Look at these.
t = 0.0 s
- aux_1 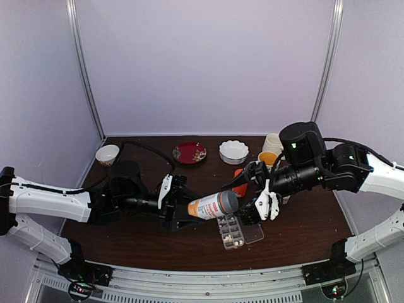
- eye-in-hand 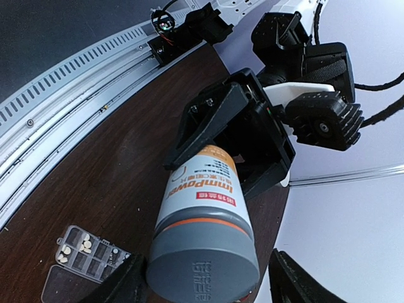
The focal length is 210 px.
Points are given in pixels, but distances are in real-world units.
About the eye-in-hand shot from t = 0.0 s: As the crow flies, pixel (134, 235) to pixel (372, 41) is 779 millimeters.
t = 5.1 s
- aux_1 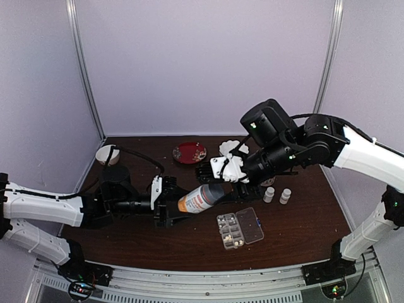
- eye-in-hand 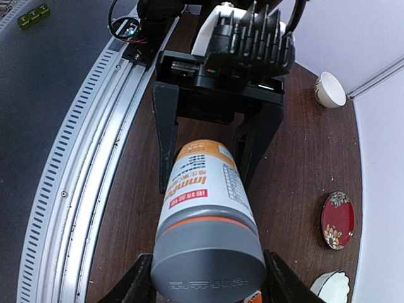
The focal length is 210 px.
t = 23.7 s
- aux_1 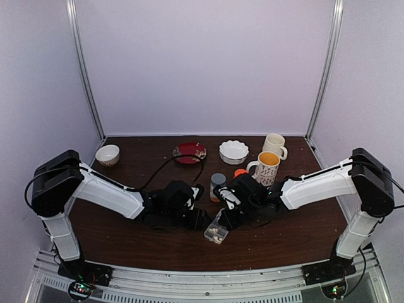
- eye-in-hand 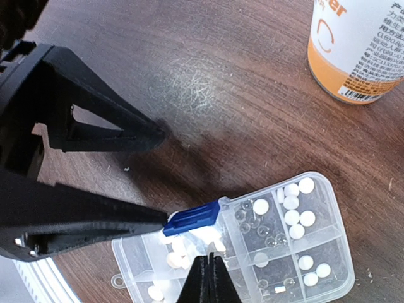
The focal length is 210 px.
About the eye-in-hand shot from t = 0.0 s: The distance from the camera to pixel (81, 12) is 307 millimeters.
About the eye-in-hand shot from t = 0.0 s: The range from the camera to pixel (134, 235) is 345 millimeters.
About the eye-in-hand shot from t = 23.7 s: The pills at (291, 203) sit 103 millimeters from the camera.
